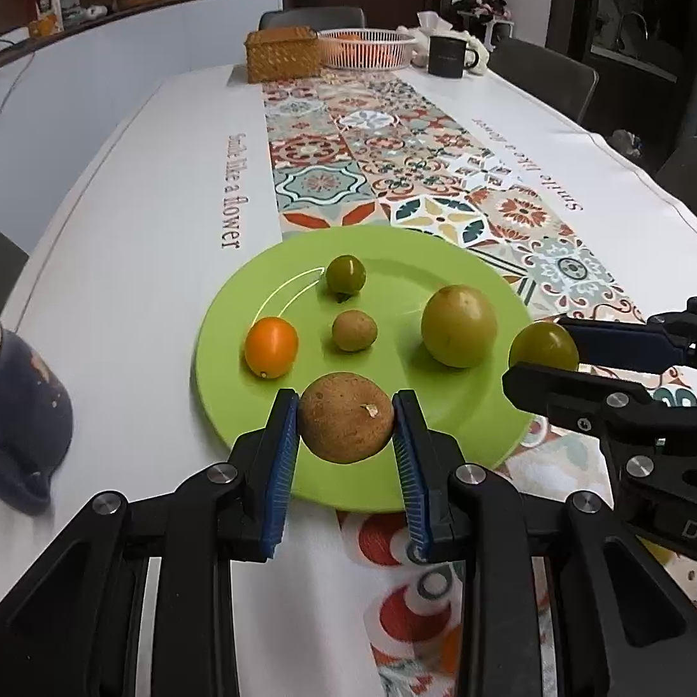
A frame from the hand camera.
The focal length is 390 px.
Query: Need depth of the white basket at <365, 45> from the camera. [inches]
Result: Roughly 28.6 inches.
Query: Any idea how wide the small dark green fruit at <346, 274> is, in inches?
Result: Roughly 1.1 inches.
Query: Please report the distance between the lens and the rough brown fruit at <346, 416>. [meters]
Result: Roughly 0.101 meters.
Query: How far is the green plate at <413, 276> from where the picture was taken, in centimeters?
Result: Roughly 29.0 centimeters.
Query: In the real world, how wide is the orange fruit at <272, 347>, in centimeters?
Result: Roughly 3.2 centimeters.
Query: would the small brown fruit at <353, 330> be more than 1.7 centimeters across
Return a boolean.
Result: True
